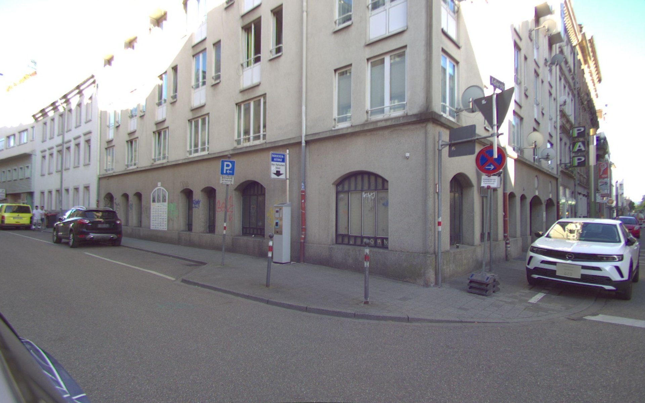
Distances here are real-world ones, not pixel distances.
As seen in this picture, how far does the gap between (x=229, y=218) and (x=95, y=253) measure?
542 centimetres

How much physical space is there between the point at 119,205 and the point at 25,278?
12.4 metres

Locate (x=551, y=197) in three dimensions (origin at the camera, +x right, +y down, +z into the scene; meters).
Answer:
(12.10, -0.12, 17.35)

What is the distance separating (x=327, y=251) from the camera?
8.92 m

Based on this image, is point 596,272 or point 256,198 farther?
point 256,198

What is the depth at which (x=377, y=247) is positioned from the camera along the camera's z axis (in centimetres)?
822

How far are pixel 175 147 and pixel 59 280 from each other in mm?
8384

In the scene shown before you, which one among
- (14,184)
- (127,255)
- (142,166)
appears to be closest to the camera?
(127,255)

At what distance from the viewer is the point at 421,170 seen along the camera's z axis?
7321 mm

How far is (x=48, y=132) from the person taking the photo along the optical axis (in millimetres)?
29028

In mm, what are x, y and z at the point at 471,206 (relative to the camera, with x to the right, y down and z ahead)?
(4253, 149, 9240)

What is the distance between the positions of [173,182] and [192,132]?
2.42 metres

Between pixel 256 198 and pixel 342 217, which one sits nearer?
pixel 342 217

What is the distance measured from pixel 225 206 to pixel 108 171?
12737 millimetres

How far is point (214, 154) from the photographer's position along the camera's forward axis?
41.0 ft

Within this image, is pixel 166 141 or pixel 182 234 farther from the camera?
pixel 166 141

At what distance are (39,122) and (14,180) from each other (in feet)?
24.8

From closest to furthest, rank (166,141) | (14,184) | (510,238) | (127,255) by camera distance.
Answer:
(510,238) < (127,255) < (166,141) < (14,184)

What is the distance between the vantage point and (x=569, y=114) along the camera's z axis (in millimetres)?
20674

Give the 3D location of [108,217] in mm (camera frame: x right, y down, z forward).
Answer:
(-8719, 706, 13963)

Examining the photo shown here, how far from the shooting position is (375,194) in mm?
8307

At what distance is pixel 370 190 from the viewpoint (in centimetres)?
840

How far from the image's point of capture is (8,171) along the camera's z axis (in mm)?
34464
